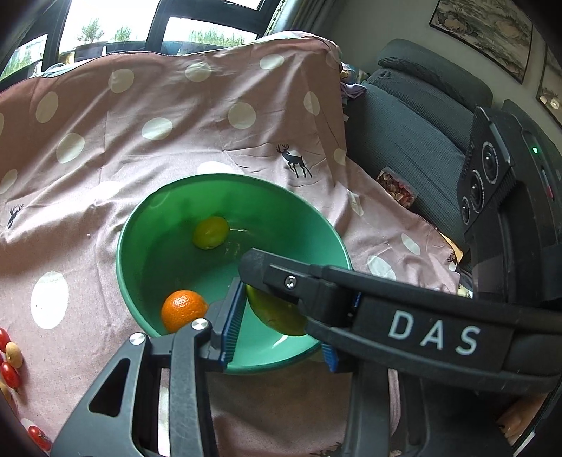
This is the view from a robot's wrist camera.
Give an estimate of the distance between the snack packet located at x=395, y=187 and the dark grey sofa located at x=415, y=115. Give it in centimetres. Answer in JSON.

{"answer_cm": 34.4}

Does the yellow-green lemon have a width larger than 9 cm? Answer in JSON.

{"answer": false}

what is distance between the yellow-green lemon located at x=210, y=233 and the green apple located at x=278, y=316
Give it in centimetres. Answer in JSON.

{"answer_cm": 15.3}

